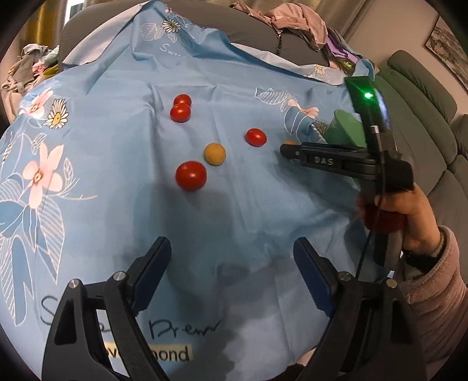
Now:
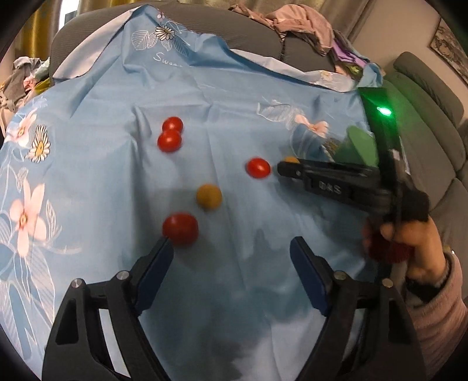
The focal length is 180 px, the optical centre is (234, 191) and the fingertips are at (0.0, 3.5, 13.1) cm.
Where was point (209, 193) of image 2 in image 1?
[216, 150]
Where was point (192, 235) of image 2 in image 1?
[201, 180]
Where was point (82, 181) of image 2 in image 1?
[102, 141]
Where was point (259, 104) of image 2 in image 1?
[256, 89]
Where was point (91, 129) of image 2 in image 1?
[111, 100]
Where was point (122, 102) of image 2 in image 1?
[138, 80]
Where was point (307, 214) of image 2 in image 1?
[304, 184]
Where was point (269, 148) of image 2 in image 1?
[265, 124]
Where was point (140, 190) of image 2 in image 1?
[156, 147]
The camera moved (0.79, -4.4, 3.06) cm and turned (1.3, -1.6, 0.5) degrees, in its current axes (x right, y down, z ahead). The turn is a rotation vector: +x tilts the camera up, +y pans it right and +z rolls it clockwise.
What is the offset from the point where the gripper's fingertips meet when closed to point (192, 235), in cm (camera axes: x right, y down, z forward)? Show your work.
In image 1: (201, 180)
Lens distortion: small
Corrected for the turn = (201, 180) rotated by (-1.3, 1.6, -0.5) degrees = (206, 184)
Disparity in y = 184 - 235 = -51 px
Pixels from centre = 184 - 191 = -7 px
Depth = (focal length * move down - pixels from centre * move ahead) / disparity = (180 * (-4.4) - (-7) * 3.06) / (-51) = (-792 - (-21.42)) / (-51) = -770.58 / (-51) = 15.1 cm
Right of the camera: about -3.7 cm
Down from the camera: about 3.8 cm
From the fingertips = (right, down, depth) - fingertips = (-3.7, 3.8, 15.1) - (0.0, 3.5, 13.1) = (-3.7, 0.3, 2.0) cm
Between the fingers? no
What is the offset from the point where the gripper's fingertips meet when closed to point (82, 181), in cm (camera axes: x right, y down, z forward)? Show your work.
In image 1: (102, 141)
Lens distortion: too large to triangulate
Depth by eye: about 14.3 cm
Right of the camera: about -16.5 cm
Down from the camera: about -1.1 cm
From the fingertips = (right, down, depth) - fingertips = (-16.5, -1.1, 14.3) - (0.0, 3.5, 13.1) = (-16.5, -4.6, 1.2) cm
Between the fingers? no
